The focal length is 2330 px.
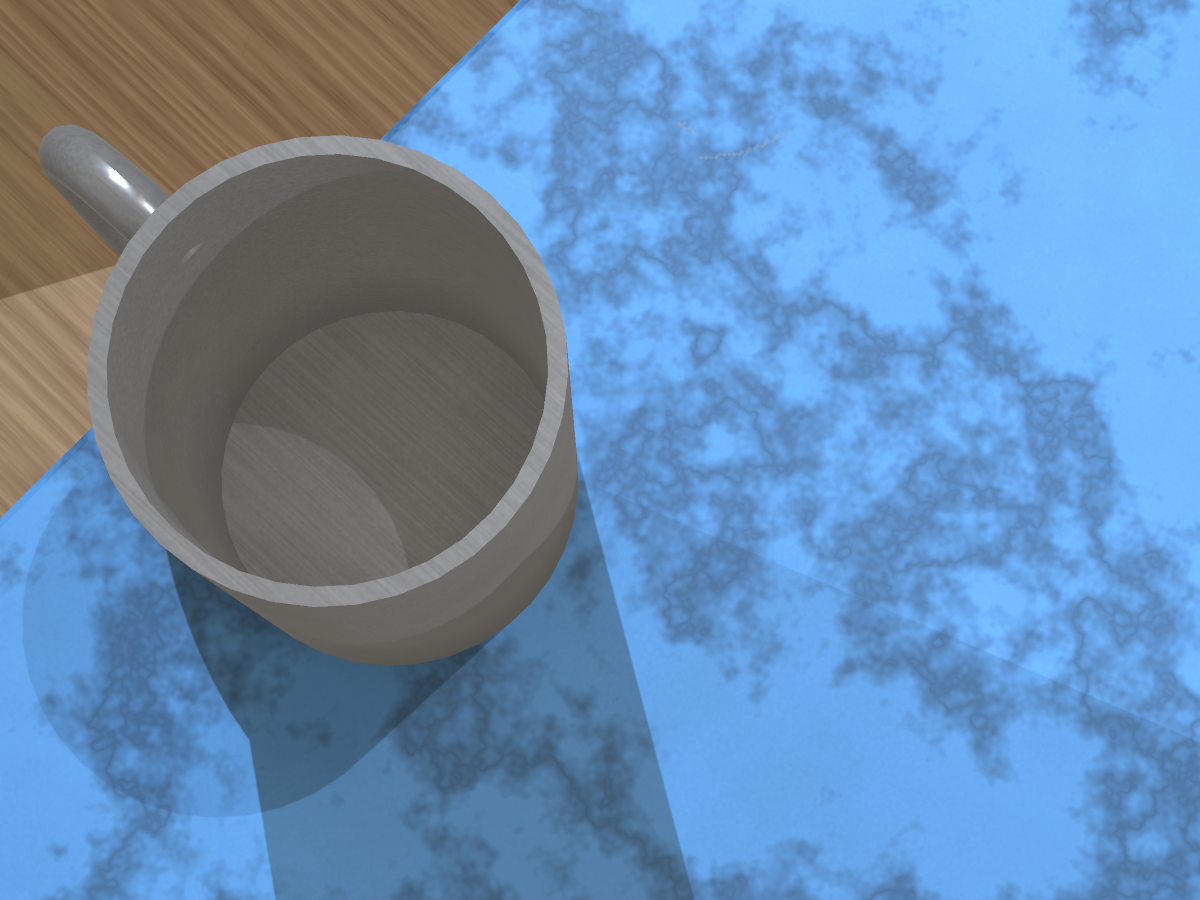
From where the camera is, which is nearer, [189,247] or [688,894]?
[189,247]

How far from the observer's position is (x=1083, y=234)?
18.37 inches

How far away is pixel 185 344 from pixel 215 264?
0.020 m

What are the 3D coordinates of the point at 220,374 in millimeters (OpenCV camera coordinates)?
(-70, -14, 432)

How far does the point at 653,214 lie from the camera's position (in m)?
0.468

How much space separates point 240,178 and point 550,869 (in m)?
0.157

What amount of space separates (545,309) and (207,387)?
98 millimetres

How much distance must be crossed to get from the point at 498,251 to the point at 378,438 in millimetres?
94

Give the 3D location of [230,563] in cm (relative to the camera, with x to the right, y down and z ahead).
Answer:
(-6.7, 2.1, 42.3)

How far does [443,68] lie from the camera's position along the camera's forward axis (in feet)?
4.773

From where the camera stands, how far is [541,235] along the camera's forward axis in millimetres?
467

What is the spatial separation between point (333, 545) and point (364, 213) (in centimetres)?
8.6

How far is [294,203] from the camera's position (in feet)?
1.246

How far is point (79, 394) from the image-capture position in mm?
1421

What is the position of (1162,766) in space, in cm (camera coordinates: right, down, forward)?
(10.8, 6.1, 44.8)

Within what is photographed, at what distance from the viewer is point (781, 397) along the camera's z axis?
46.1 cm

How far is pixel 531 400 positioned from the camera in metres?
0.457

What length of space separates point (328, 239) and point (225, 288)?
20 millimetres

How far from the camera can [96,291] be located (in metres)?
1.432

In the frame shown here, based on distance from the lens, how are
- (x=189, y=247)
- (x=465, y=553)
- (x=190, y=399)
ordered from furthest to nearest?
(x=190, y=399) > (x=189, y=247) > (x=465, y=553)

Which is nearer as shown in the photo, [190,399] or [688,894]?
[190,399]

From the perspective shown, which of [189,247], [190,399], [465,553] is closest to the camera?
[465,553]
